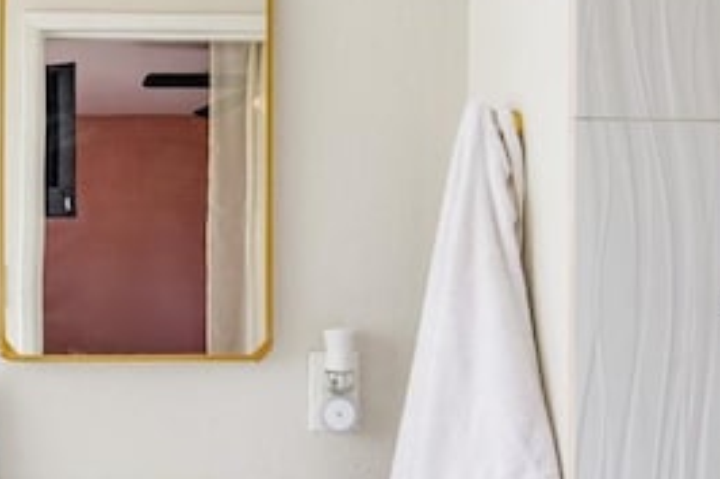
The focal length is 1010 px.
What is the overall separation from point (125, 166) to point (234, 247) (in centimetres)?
20

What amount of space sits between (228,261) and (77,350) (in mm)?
264

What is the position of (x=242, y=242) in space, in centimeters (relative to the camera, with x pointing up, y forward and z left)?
(0, 152, 18)

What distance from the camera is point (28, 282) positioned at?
144cm

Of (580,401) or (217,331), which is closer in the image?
(580,401)

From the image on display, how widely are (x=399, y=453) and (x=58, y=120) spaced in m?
0.69

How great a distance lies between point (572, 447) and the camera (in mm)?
1224

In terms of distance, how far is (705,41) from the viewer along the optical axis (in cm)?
125

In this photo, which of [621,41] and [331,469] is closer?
[621,41]

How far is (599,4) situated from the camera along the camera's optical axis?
1.23m

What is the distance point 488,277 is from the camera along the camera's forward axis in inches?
53.0

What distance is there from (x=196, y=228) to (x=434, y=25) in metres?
0.49

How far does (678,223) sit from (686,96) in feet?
0.48

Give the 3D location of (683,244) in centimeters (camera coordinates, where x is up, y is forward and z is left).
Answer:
(-1, 124, -37)

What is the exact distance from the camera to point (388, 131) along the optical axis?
1.58m

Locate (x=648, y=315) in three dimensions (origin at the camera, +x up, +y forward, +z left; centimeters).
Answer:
(-9, 124, -33)

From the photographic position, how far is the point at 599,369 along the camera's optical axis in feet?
4.01

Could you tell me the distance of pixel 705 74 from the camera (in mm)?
1253

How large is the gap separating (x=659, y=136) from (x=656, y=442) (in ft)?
1.16

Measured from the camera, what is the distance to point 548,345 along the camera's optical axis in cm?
130

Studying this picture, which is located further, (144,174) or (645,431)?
(144,174)
